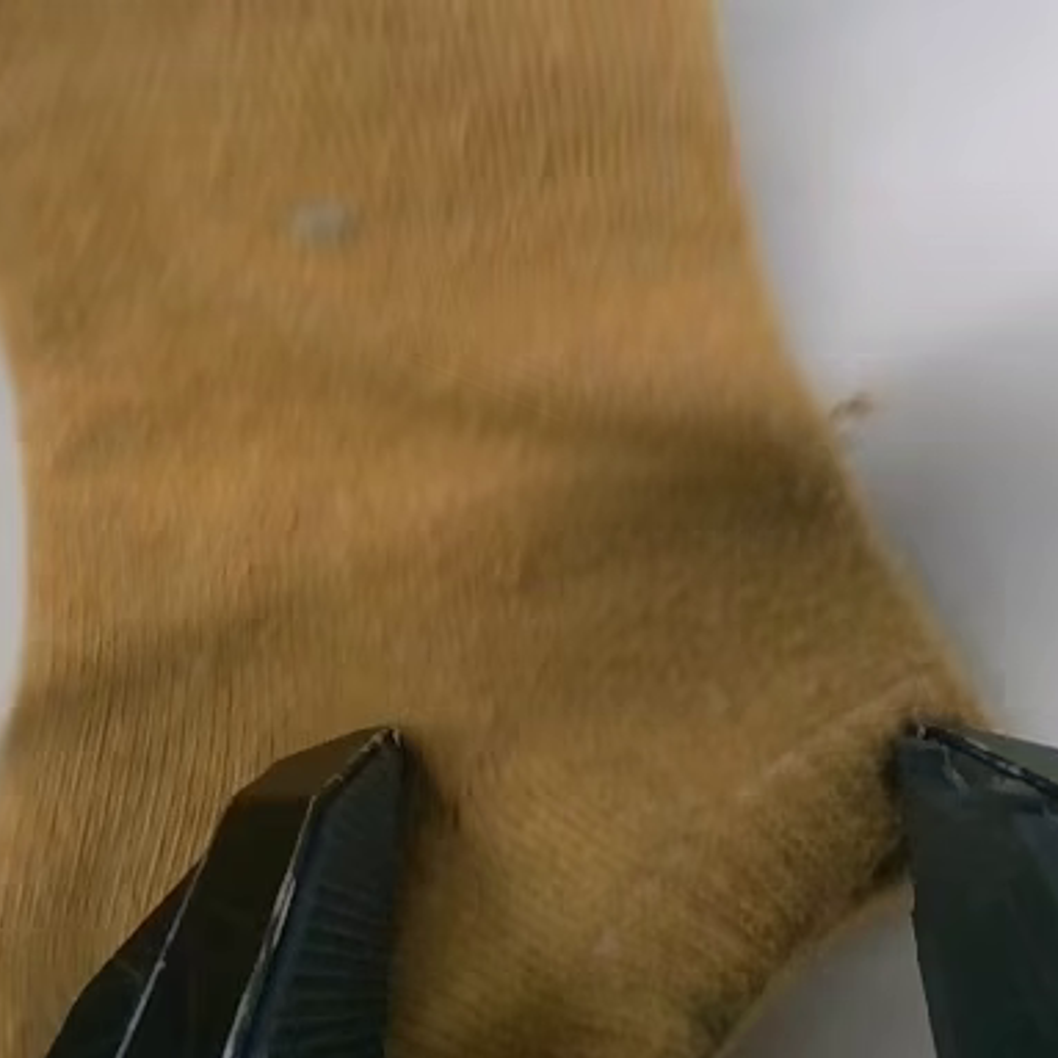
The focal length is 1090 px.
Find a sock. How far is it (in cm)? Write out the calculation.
Location: (418, 426)
Edge pixels: (19, 683), (896, 571)
Apparent span = √((896 − 19)² + (683 − 571)²) = 884 px
True span ≈ 8.4 cm
Distance from the camera = focal length × true span / apparent span = 1090 × 8.4 / 884 = 10.4 cm
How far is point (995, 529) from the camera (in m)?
0.111
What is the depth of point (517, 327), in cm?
10.7
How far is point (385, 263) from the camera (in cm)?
10.9
